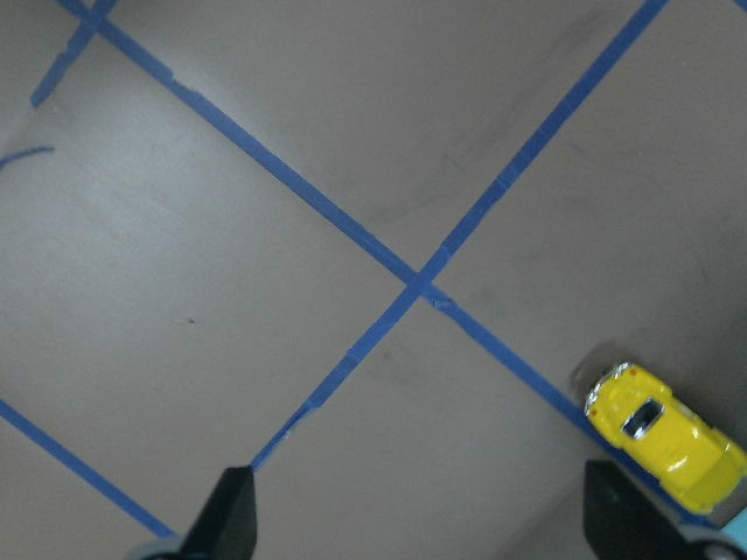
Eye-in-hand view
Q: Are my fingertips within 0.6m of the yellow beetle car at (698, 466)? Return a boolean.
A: True
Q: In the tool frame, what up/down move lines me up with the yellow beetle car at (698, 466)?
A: 0.062m down
